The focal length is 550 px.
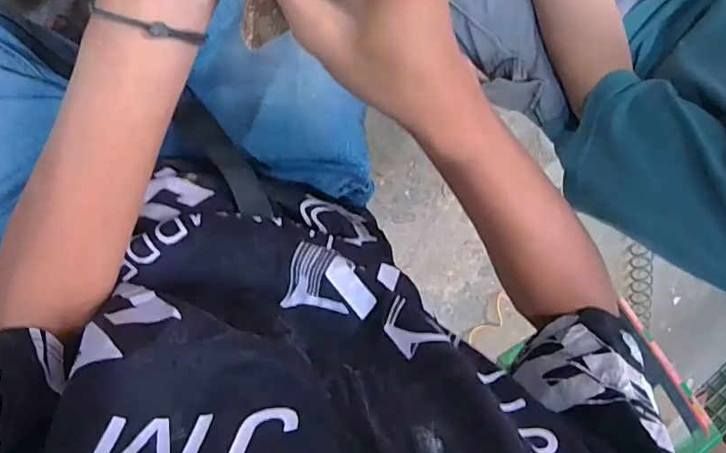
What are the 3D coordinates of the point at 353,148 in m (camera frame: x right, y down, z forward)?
(-0.007, -0.063, 0.445)

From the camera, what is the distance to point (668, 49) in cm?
48.0

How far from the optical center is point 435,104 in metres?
0.222

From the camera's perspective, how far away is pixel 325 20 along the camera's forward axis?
190 millimetres

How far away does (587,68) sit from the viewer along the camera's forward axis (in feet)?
1.388

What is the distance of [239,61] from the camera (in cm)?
38.6

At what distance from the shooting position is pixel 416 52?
19.8 cm

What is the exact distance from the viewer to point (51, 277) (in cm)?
24.1

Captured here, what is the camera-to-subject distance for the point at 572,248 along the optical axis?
0.322 metres

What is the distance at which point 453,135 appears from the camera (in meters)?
0.239
